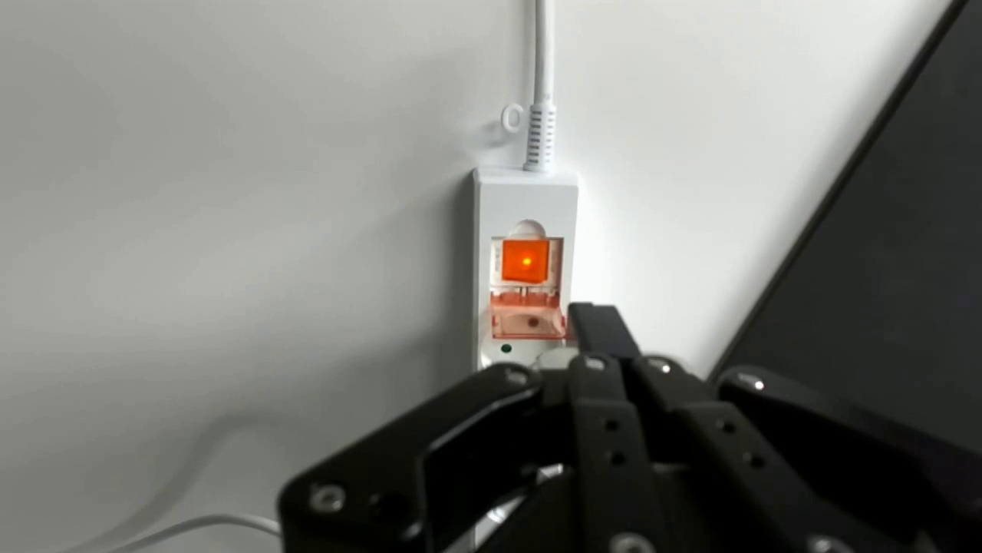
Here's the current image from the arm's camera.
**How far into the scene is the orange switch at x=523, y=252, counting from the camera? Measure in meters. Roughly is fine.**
Approximately 0.27 m.

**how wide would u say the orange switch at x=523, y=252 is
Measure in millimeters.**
Approximately 22 mm.

